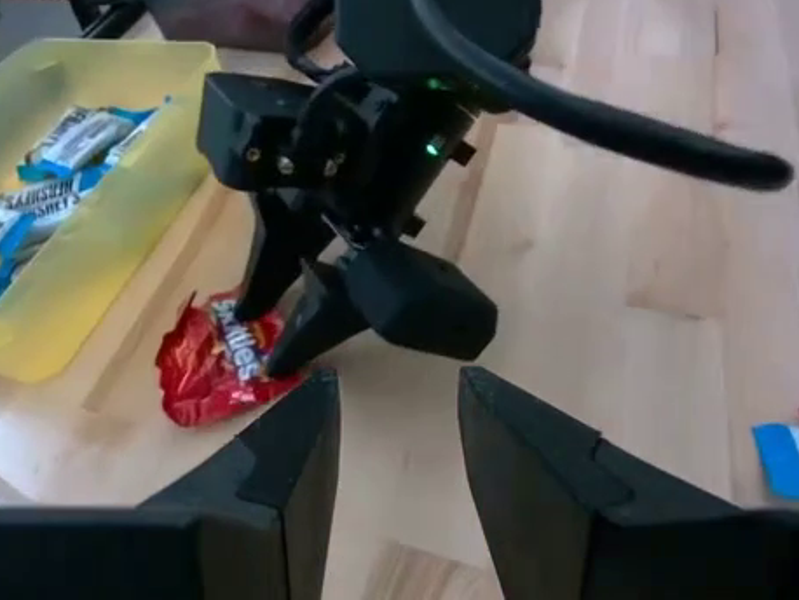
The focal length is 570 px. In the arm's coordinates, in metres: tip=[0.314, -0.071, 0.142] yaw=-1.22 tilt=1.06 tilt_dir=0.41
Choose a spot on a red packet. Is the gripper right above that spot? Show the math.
Red packet: pixel (213, 349)
Spot straight below the gripper: (420, 582)
Gap right in the picture ≈ -0.098 m
Gap up in the picture ≈ 0.114 m
Picture right, in the arm's axes = (cos(yaw), sin(yaw)) = (cos(-1.22), sin(-1.22)) = (0.344, -0.939)
Picture up, in the arm's axes = (-sin(yaw), cos(yaw)) = (0.939, 0.344)
Move = gap right · picture right + gap up · picture up = -0.098 · (0.344, -0.939) + 0.114 · (0.939, 0.344) = (0.073, 0.131) m
Target = tip + move = (0.314, -0.071) + (0.073, 0.131) = (0.387, 0.060) m
Distance to move = √(0.073² + 0.131²) = 0.150 m
Lined up (within 0.02 m)? 0.150 ≥ 0.02, so no
